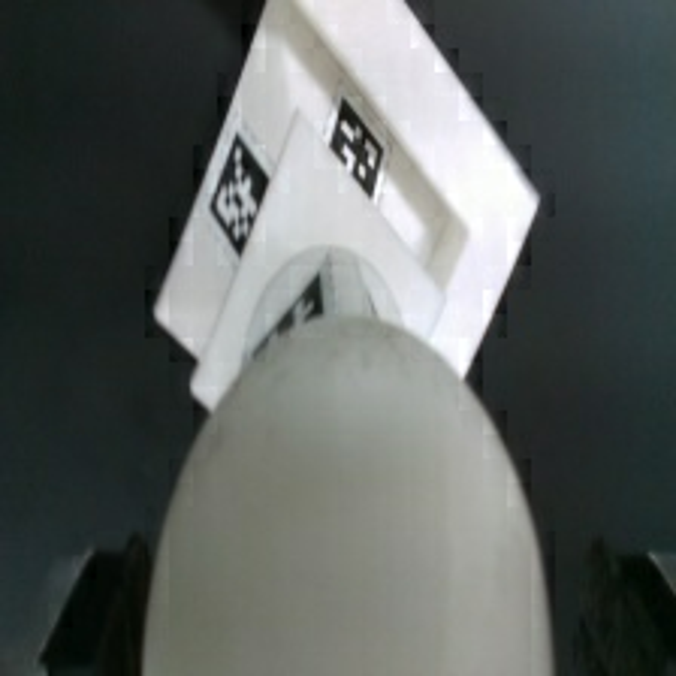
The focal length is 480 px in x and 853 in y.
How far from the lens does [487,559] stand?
7.0 cm

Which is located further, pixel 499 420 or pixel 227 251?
pixel 499 420

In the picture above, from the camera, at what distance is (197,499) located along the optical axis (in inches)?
2.82

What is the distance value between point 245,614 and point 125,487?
164 millimetres

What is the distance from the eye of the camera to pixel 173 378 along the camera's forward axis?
20.3 centimetres

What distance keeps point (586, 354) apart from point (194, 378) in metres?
0.186

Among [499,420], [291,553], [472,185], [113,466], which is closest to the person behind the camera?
[291,553]

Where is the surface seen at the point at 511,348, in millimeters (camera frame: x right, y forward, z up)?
(80, 226, -4)

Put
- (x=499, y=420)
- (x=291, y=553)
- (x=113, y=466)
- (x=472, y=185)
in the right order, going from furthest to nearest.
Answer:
(x=499, y=420) > (x=113, y=466) > (x=472, y=185) > (x=291, y=553)

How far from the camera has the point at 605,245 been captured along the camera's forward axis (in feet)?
0.734

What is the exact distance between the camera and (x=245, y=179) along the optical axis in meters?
0.179

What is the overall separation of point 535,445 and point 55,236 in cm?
22.0

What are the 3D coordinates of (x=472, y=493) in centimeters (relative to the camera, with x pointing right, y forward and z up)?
(1.9, 7.2, -1.4)

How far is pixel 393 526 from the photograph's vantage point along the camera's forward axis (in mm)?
68

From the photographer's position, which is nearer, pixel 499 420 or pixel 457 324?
pixel 457 324

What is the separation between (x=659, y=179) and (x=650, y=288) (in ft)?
0.097

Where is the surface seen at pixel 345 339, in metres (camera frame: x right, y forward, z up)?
(0.000, 0.076, -0.001)

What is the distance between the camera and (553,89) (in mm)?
206

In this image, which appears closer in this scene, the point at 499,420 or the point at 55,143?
the point at 55,143

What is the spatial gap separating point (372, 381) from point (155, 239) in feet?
0.476

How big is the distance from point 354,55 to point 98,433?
138mm

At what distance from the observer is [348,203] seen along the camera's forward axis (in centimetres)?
14.1

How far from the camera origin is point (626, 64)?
21.0cm
